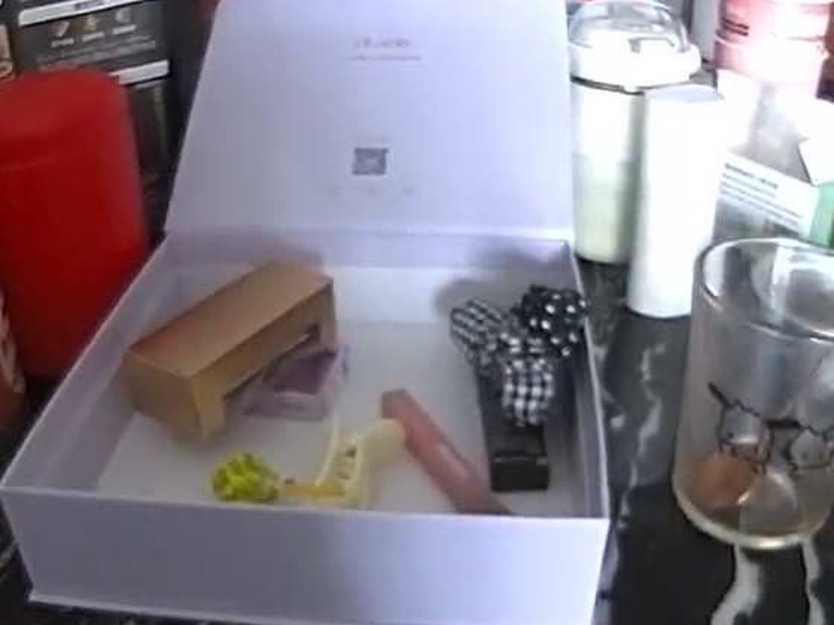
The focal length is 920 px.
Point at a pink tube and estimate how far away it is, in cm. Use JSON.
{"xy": [441, 453], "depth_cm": 39.7}
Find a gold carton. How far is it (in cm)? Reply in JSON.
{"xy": [230, 345], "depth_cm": 39.2}
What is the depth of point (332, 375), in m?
0.444
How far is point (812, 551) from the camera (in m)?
0.360
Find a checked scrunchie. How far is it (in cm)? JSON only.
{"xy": [520, 345], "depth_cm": 39.4}
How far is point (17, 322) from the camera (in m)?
0.445
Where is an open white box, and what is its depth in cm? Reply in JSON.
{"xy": [312, 569], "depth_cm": 31.7}
